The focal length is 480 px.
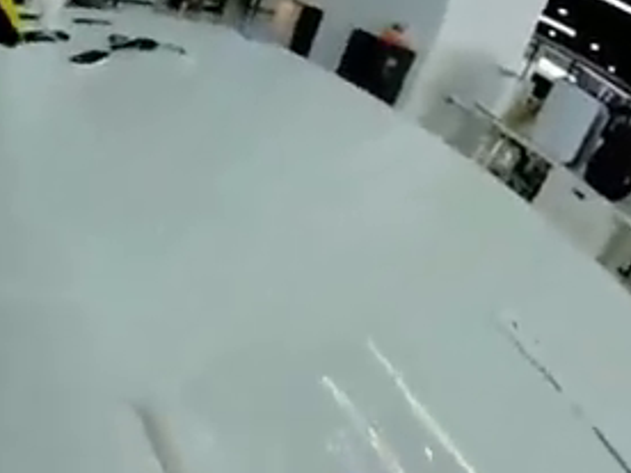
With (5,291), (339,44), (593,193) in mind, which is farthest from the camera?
(339,44)

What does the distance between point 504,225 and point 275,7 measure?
6609 mm

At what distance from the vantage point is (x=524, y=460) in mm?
348

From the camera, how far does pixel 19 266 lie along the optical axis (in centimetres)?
31.9

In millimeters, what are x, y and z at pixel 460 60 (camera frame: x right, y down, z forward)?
(965, -1165, 2930)

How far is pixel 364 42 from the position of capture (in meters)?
2.834

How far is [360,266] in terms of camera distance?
1.669 ft

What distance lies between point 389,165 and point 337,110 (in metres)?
0.284

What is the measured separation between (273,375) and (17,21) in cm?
27.4

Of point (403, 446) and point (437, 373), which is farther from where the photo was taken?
point (437, 373)

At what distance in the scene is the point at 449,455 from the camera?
32.4cm

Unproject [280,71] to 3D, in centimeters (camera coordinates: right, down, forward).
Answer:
(-8.8, -46.0, 129.0)

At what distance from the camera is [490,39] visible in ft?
9.783

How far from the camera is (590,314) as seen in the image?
69.1 cm

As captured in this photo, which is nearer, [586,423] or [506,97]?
[586,423]

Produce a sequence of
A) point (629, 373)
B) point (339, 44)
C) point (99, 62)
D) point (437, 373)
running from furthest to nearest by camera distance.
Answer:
point (339, 44) > point (99, 62) > point (629, 373) > point (437, 373)

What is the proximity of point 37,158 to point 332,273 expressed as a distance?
1.114ft

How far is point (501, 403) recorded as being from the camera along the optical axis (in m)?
0.404

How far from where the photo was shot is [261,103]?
91.6 centimetres

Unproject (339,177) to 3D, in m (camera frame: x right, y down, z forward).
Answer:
(0.037, -0.089, 0.718)

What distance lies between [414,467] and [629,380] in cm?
45.8

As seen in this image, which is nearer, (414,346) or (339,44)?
(414,346)

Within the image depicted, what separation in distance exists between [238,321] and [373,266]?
0.204 meters
